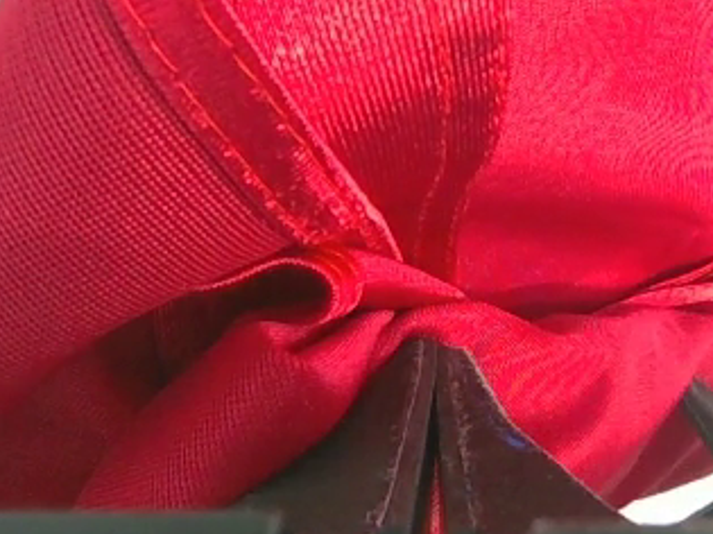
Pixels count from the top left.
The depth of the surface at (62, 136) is 0.093 metres.
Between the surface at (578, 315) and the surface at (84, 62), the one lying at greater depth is the surface at (578, 315).
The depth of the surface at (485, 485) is 0.085 metres.
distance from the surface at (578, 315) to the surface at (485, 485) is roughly 0.104 metres
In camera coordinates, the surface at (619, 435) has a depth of 0.181 metres.
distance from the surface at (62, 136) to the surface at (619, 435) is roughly 0.131 metres
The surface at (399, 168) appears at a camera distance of 0.124 metres.
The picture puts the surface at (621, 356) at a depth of 0.178 metres.
